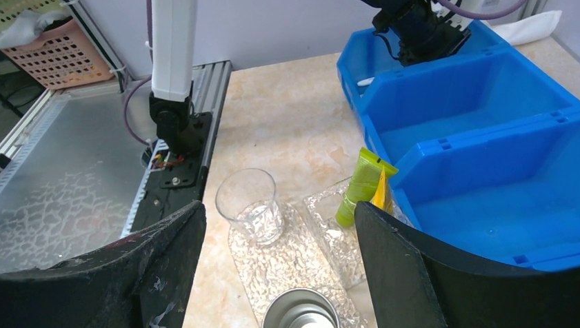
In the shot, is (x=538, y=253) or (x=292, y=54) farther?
(x=292, y=54)

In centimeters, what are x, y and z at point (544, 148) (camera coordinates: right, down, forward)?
(32.6, -2.0, 37.8)

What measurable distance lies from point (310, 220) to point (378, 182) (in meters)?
0.103

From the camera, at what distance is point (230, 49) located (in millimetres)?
780

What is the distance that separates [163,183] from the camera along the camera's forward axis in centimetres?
54.9

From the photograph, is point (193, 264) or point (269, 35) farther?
point (269, 35)

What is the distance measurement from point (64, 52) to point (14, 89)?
8.374 ft

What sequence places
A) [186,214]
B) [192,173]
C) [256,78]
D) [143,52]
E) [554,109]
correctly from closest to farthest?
1. [186,214]
2. [554,109]
3. [192,173]
4. [256,78]
5. [143,52]

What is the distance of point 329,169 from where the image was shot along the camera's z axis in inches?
20.02

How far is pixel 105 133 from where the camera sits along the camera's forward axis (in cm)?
69.4

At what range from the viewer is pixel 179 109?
0.496m

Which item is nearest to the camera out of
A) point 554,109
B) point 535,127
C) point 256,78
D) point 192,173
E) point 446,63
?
point 535,127

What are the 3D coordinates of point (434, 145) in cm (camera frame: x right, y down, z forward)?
(17.3, -2.2, 35.7)

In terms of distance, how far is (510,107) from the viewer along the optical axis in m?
0.446

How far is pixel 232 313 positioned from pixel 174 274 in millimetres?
326

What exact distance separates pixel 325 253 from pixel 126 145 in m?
0.508

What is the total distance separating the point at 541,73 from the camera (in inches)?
15.63

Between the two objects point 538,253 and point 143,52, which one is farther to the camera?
point 143,52

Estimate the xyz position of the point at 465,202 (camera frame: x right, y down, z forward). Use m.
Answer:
(0.248, 0.055, 0.420)

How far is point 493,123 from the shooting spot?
19.14 inches

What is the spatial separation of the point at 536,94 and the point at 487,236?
20.4 centimetres

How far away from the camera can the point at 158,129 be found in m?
0.509

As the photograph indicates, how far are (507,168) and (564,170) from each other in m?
0.064
